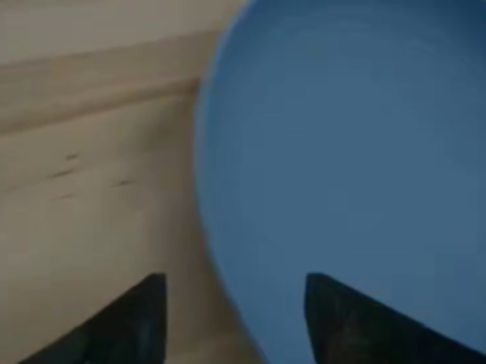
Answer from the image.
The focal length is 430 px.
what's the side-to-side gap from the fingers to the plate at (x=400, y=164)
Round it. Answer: Right by 7cm.
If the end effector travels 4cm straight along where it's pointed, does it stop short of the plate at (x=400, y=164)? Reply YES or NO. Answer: YES.
